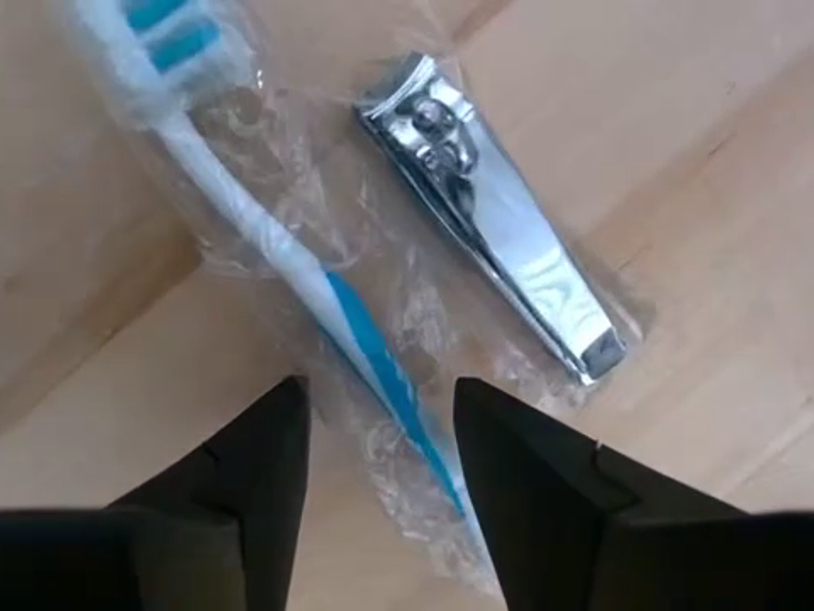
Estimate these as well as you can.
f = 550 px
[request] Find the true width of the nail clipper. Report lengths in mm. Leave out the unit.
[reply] 16
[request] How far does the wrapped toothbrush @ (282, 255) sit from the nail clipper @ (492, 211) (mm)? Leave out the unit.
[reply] 40
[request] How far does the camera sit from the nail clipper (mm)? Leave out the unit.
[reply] 102
